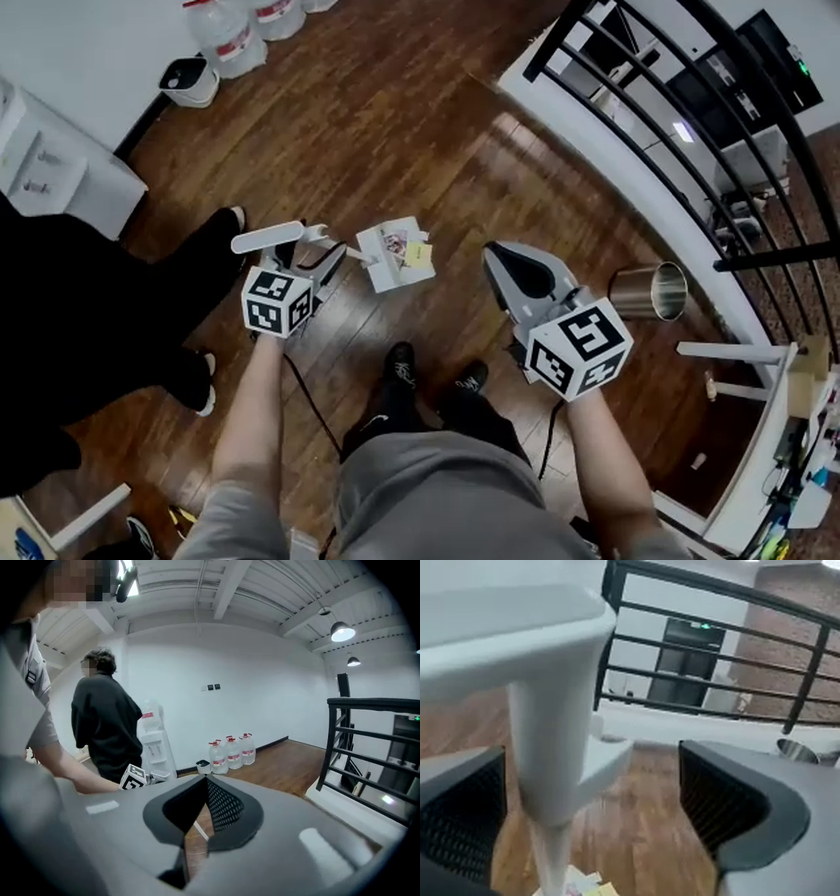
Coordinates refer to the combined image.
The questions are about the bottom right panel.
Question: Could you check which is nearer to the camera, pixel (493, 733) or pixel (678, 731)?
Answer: Pixel (493, 733)

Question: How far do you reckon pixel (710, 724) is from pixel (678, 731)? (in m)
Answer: About 0.30 metres

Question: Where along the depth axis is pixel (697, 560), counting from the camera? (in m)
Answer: About 5.06 metres

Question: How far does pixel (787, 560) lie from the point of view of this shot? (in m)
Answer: About 4.32 metres

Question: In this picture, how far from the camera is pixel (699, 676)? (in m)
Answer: About 7.37 metres

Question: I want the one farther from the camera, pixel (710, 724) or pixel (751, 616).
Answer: Pixel (751, 616)

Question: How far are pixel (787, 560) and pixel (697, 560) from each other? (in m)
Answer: About 2.34 metres

